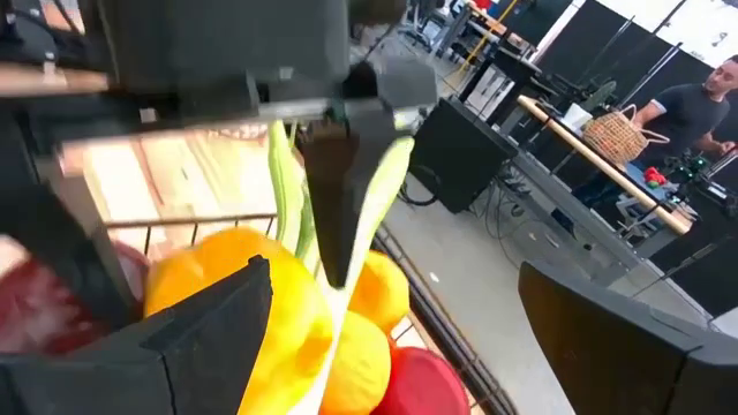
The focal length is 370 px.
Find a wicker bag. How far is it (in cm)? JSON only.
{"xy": [618, 140], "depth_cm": 217.5}
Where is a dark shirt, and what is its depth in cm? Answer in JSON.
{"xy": [693, 115], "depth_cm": 215.2}
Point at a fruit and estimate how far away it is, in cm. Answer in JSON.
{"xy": [298, 338], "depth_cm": 14.9}
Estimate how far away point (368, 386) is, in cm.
22.1
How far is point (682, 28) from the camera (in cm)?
298.3
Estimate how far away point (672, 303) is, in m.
3.120
